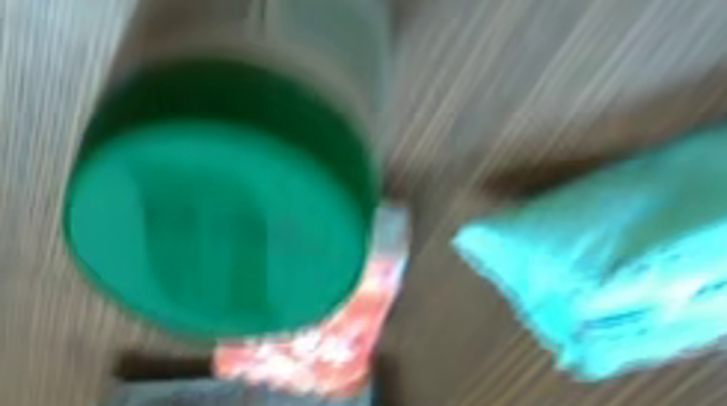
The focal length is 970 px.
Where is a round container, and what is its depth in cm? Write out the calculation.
Pixel: (224, 179)
Endpoints: (103, 101), (371, 155)
Apparent span = √((371 - 103)² + (155 - 101)²) = 273 px
Physical span ≈ 5.6 cm
Distance from the camera = focal length × physical span / apparent span = 970 × 5.6 / 273 = 19.9 cm
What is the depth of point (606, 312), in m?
0.28
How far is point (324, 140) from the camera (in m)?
0.19
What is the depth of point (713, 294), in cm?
26.2
